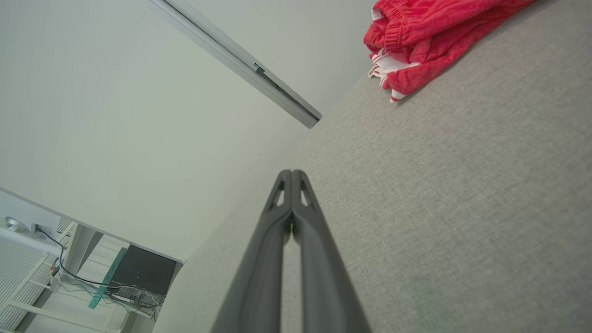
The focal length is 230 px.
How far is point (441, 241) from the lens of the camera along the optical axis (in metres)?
0.152

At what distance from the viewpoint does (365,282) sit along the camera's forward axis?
0.582ft

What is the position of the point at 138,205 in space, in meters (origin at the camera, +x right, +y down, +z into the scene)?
(-0.653, 0.173, 0.927)

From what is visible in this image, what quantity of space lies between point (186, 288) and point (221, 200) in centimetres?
45.1

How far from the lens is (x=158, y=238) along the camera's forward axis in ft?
3.468

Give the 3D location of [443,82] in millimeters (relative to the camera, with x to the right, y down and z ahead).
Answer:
(149, -82, 224)

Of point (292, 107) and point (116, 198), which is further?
point (116, 198)

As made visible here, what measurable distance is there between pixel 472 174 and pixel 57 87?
3.295 feet

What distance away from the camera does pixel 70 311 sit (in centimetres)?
205.0

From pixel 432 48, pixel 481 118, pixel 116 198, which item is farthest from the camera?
pixel 116 198

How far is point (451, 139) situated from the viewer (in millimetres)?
184

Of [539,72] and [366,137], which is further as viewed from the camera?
[366,137]

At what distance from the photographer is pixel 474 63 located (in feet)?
0.677

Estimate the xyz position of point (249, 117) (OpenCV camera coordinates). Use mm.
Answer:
(-149, -150, 725)

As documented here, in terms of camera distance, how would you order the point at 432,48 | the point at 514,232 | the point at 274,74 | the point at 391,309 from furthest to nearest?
the point at 274,74 > the point at 432,48 > the point at 391,309 > the point at 514,232

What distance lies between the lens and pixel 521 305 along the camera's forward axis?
108 millimetres

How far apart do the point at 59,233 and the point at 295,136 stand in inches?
62.49

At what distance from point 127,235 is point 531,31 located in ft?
4.538

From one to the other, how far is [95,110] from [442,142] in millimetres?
921

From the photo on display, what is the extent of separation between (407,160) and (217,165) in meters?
0.732

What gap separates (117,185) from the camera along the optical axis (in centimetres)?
86.4

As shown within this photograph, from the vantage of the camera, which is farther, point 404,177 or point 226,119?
point 226,119

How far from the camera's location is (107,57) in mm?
609
